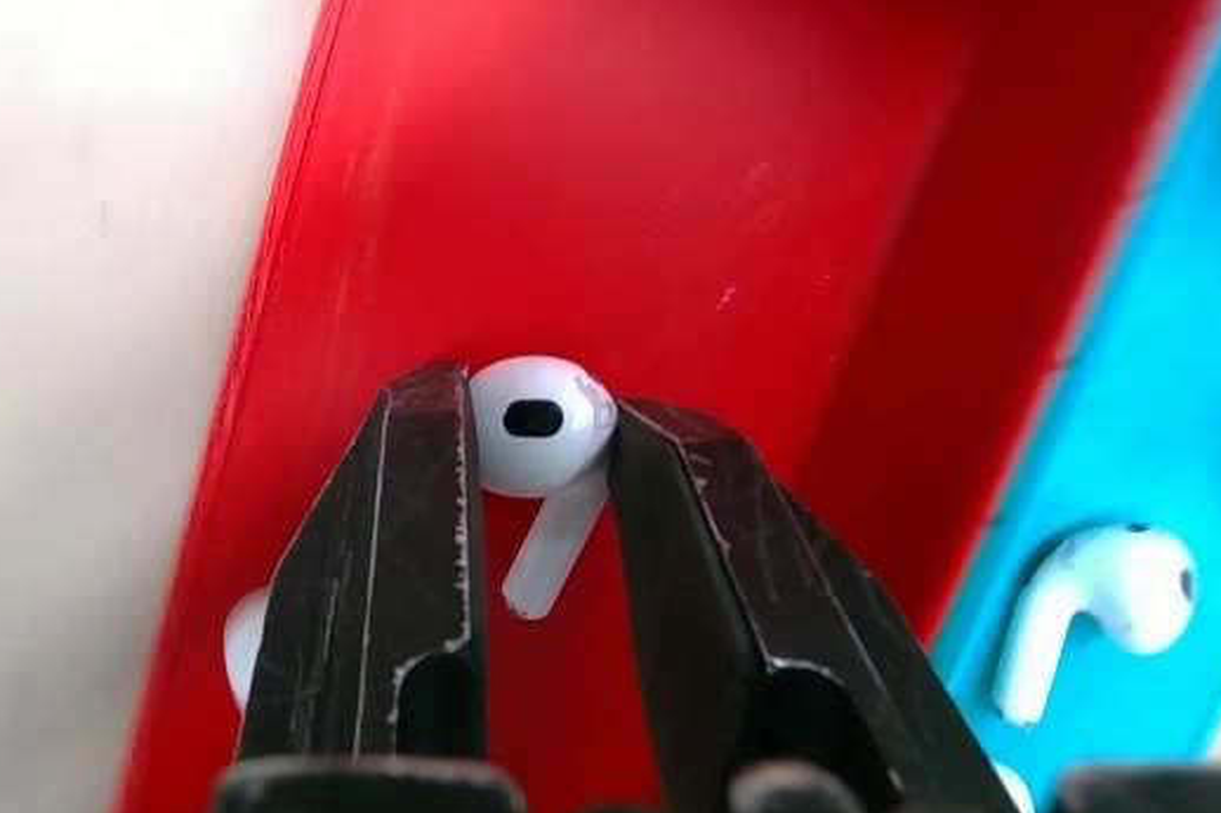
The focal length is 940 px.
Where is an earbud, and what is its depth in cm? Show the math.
Position in the image: (1127, 576)
Opposite edges: (1002, 658), (1189, 553)
Size in pixels = sqrt((1189 - 1002)**2 + (658 - 553)**2) = 214 px
Actual size ~ 2.5 cm
Depth = focal length * actual size / size in pixels = 940 * 2.5 / 214 = 11.0 cm
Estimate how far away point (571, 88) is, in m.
0.10
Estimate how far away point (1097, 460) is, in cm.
11.3
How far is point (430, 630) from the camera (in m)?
0.06
